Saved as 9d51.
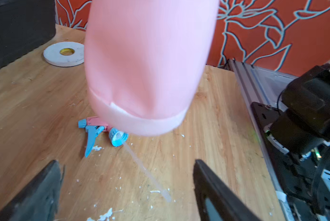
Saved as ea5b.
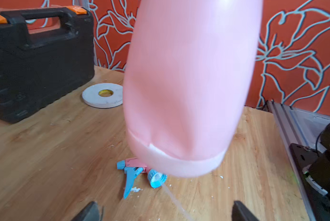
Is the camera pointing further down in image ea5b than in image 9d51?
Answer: no
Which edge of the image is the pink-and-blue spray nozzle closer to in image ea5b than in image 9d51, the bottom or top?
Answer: bottom
